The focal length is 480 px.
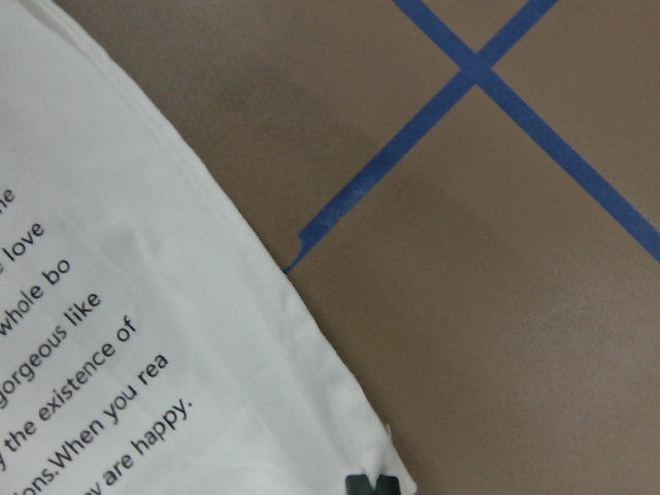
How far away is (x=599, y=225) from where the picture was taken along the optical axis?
0.742 feet

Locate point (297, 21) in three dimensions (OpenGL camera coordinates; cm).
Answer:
(-1.7, 11.1, -23.6)

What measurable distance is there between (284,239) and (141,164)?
7.4 centimetres

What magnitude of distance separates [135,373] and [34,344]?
0.05m

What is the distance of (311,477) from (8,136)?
0.714ft

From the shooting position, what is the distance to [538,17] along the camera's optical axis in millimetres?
230

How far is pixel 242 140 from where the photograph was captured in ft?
0.77

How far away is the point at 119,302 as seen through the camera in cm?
22.4

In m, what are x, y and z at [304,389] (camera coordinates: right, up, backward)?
(-0.011, -0.062, -0.205)

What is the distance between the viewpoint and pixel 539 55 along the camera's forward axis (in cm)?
22.9

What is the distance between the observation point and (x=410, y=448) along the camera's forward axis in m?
0.23

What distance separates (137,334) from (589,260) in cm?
21.6

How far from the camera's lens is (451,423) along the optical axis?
0.23 m

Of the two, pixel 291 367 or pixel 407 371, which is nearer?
pixel 291 367

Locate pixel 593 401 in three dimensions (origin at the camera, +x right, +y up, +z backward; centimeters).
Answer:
(12.4, -7.4, -22.5)

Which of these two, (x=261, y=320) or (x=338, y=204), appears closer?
(x=261, y=320)

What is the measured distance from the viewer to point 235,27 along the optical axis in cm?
23.8

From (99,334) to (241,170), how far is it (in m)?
0.10

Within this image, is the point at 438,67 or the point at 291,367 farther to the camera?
the point at 438,67

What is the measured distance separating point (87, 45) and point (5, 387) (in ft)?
0.56

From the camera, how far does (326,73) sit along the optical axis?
234 mm
